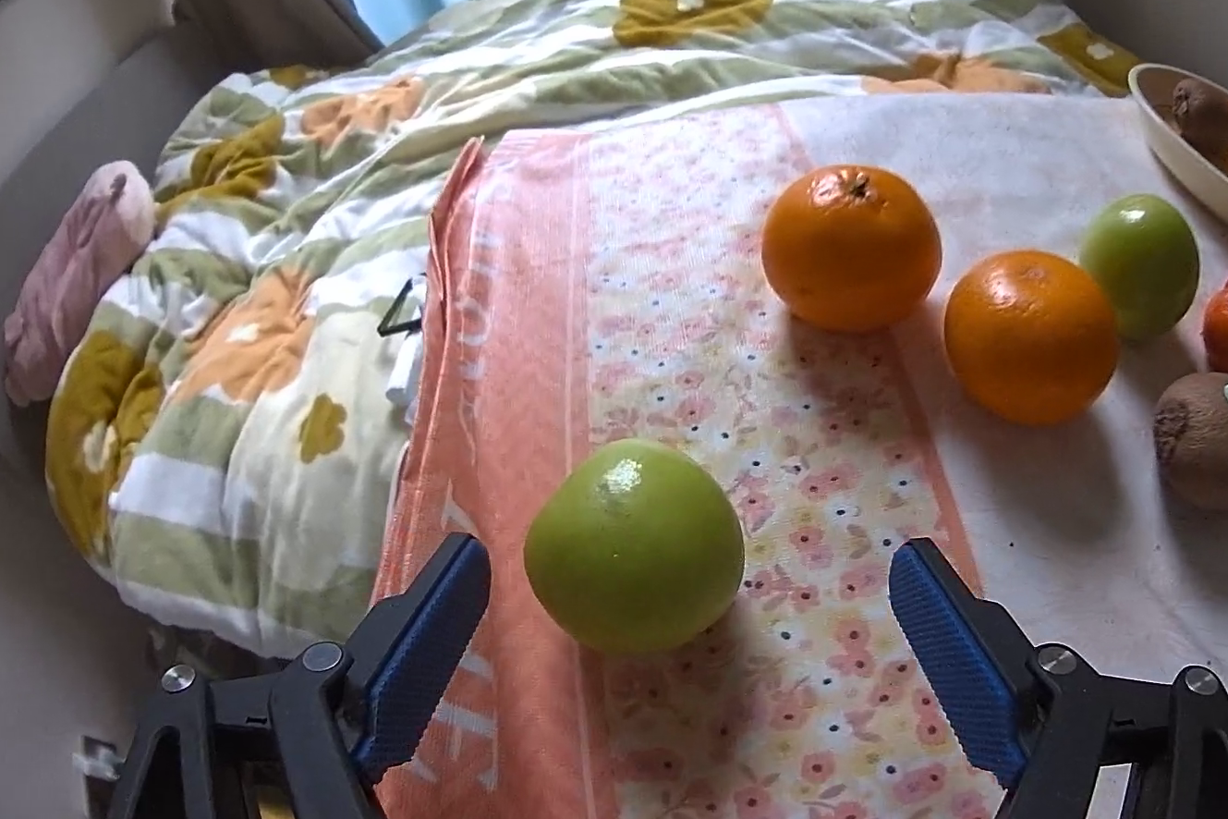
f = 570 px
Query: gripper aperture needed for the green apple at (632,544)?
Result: 0.048 meters
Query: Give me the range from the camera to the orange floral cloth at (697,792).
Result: 0.119 meters
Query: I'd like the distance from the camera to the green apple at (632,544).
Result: 0.115 meters
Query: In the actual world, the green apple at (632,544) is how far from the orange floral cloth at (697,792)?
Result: 0.072 meters
